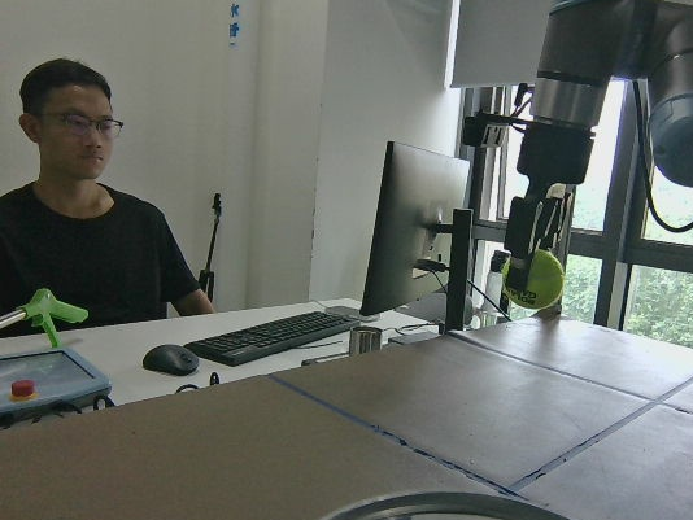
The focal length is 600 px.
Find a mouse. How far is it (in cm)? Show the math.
Position in the image: (165, 358)
Endpoints: (147, 354), (198, 364)
Span in pixels = √((198 − 147)² + (364 − 354)²) = 52 px
True span ≈ 9.2 cm
Distance from the camera = focal length × true span ÷ span in pixels = 600 × 9.2 ÷ 52 = 106.2 cm
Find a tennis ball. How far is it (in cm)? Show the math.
Position in the image: (547, 279)
Endpoints: (533, 258), (533, 307)
Span in pixels = 307 − 258 = 49 px
True span ≈ 5.0 cm
Distance from the camera = focal length × true span ÷ span in pixels = 600 × 5.0 ÷ 49 = 61.2 cm
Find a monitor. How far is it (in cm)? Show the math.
Position in the image: (422, 182)
Endpoints: (413, 301), (436, 154)
Span in pixels = √((436 − 413)² + (301 − 154)²) = 149 px
True span ≈ 31.1 cm
Distance from the camera = focal length × true span ÷ span in pixels = 600 × 31.1 ÷ 149 = 125.2 cm
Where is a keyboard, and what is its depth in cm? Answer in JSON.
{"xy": [243, 345], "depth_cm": 124.6}
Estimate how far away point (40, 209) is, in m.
1.389
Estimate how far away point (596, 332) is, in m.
1.301
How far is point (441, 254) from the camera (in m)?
1.394
